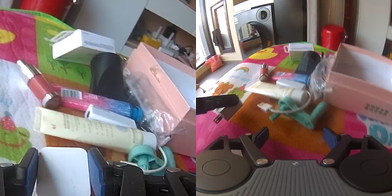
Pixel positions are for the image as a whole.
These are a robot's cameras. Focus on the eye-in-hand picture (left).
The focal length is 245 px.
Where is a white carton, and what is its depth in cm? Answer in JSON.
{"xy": [83, 46], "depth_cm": 31.5}
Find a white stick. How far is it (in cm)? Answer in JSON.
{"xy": [109, 117], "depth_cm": 25.7}
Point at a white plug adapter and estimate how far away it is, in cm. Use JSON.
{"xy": [63, 178], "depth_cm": 12.3}
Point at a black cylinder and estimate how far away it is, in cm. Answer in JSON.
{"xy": [106, 75], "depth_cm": 32.2}
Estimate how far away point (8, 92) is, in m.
0.254
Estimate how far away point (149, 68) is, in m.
0.359
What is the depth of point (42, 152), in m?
0.132
